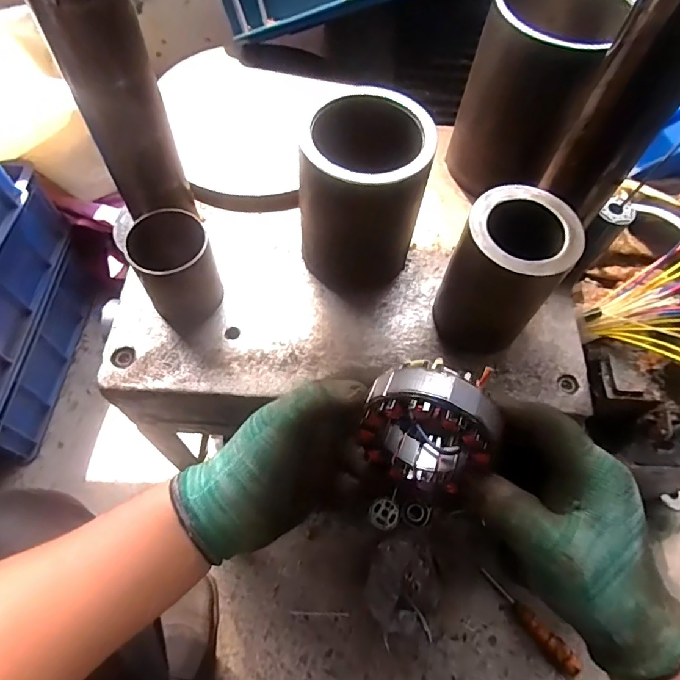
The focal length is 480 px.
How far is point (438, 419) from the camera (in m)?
0.278
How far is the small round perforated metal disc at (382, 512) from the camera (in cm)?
81.8
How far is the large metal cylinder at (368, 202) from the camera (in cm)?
44.8
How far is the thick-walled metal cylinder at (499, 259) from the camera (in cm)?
42.6
